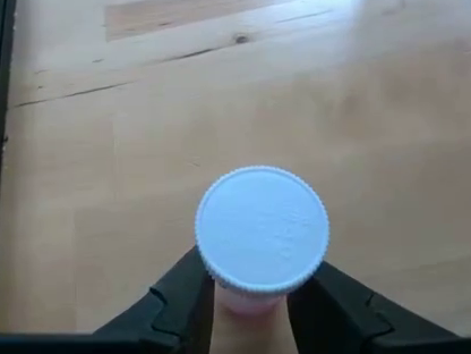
How much distance separates the camera from the white cap at pixel (260, 219) in centimetres? Round it.
roughly 7 cm
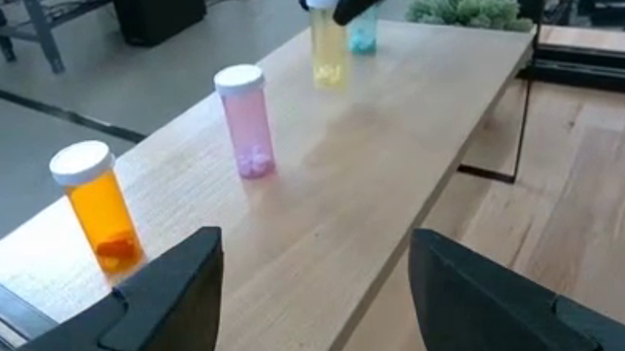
How much distance separates the camera from the orange medicine bottle at pixel (82, 161) in centimetres? Round it.
roughly 22 cm
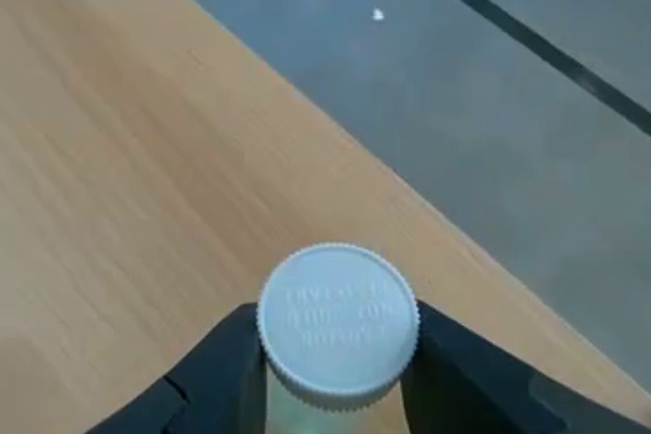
How much distance separates the camera from the white cap at pixel (337, 306) in centimetres? Round it.
roughly 9 cm
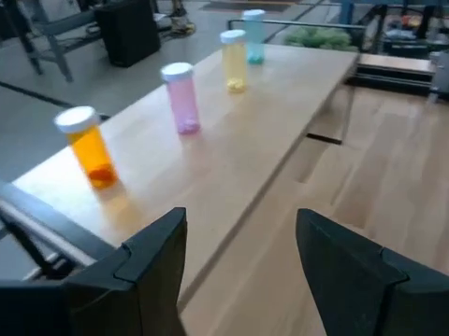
How much distance separates the camera from the yellow bottle at pixel (231, 36) in centimetres? Round it.
roughly 32 cm
